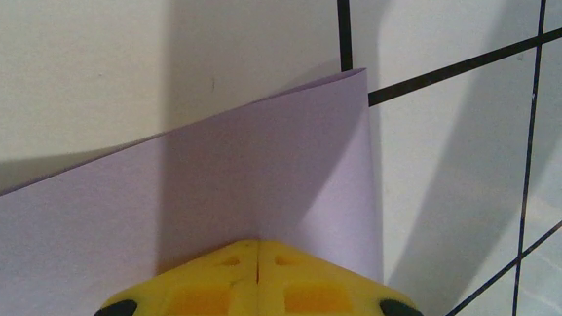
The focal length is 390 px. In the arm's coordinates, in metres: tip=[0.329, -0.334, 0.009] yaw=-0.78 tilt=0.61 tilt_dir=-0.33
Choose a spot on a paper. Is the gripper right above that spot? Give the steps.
Paper: at (277, 169)
Where the gripper would land: (253, 258)
Error right in the picture ≈ 0.006 m
Error up in the picture ≈ 0.022 m
Picture right, in the arm's axes = (cos(yaw), sin(yaw)) = (cos(-0.78), sin(-0.78)) = (0.711, -0.703)
Picture up, in the arm's axes = (-sin(yaw), cos(yaw)) = (0.703, 0.711)
Move = error right × picture right + error up × picture up = 0.006 × (0.711, -0.703) + 0.022 × (0.703, 0.711) = (0.020, 0.011) m
Goal = tip + move = (0.329, -0.334) + (0.020, 0.011) = (0.349, -0.323) m
Length of the move = √(0.020² + 0.011²) = 0.023 m
Lined up (within 0.02 m)? 0.023 ≥ 0.02, so no
